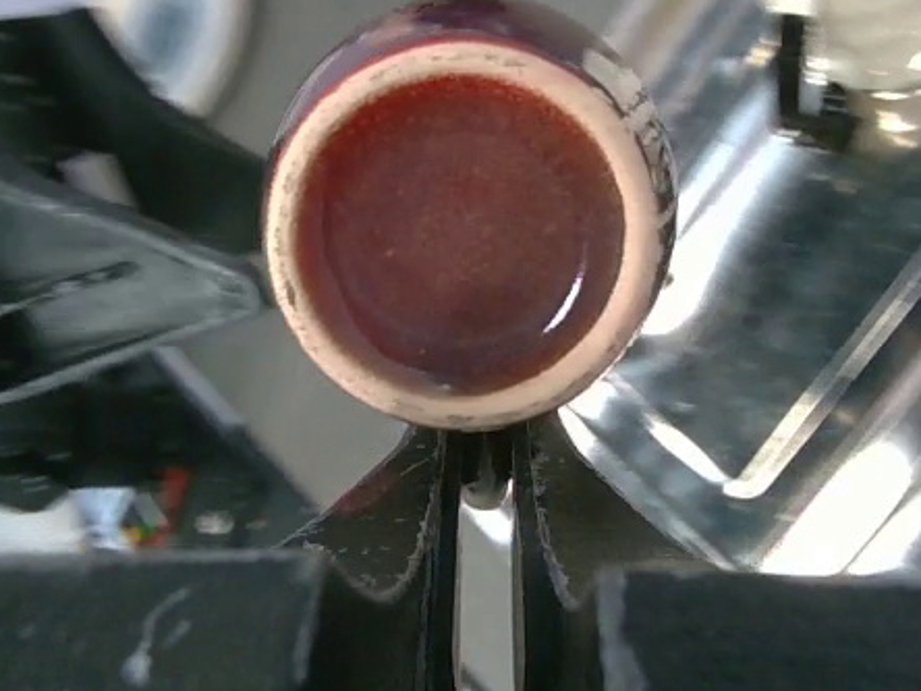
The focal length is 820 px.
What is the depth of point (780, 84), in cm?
27.7
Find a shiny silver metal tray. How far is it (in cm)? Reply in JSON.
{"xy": [905, 357], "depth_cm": 29.5}
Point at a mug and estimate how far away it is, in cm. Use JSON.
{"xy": [467, 206], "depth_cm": 8.5}
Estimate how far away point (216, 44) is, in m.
0.532
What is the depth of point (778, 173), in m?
0.333
